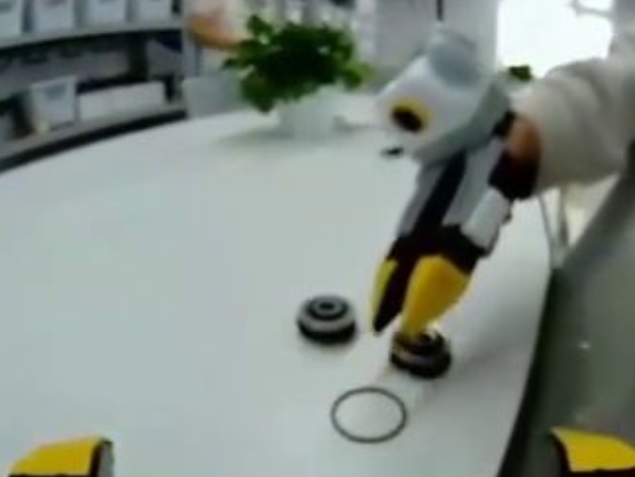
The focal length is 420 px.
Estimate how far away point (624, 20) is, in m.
3.378
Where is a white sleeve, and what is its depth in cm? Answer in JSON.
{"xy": [590, 118], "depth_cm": 25.4}
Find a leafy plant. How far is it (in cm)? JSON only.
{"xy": [285, 61], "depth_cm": 87.5}
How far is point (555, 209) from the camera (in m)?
0.558
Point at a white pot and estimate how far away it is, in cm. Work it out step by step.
Pixel: (306, 118)
Opposite edges: (277, 112), (336, 112)
Size in pixels = 336 - 277 = 59 px
True size: about 14.4 cm
Distance from the camera = focal length * true size / size in pixels = 420 * 14.4 / 59 = 102.5 cm
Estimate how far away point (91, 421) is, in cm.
21.5
